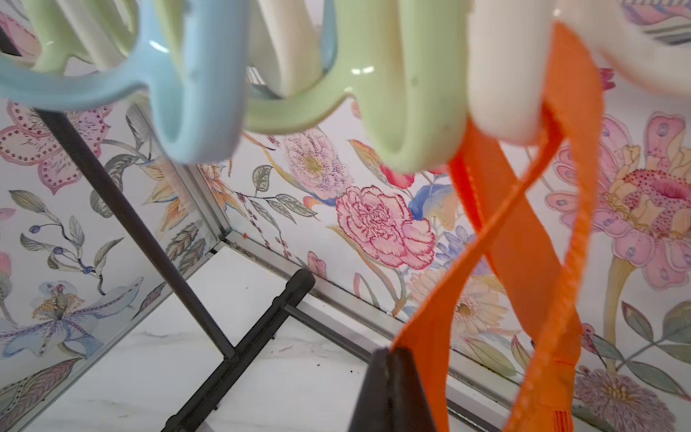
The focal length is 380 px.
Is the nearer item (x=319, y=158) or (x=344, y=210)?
(x=319, y=158)

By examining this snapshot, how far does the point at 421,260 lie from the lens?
46.5 centimetres

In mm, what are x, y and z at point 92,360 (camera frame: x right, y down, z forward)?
(-430, 226, 748)

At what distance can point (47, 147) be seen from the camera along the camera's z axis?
0.597 meters

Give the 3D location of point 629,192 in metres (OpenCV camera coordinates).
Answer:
(0.205, -0.016, 0.248)

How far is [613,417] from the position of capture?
0.406 metres

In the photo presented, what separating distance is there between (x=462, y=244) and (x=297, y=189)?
0.256 meters

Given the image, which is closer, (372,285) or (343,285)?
(372,285)

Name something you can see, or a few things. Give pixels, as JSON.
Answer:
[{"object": "white hook", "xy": [510, 12]}]

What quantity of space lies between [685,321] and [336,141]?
357 mm

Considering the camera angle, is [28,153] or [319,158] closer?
[319,158]

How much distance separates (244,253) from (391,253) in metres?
0.377

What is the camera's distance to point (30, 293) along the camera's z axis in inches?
25.64

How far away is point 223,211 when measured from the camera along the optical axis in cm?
80.1

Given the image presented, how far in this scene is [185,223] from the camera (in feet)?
2.596

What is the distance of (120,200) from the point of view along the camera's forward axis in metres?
0.407

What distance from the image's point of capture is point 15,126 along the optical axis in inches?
22.16

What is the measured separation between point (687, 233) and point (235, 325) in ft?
1.948
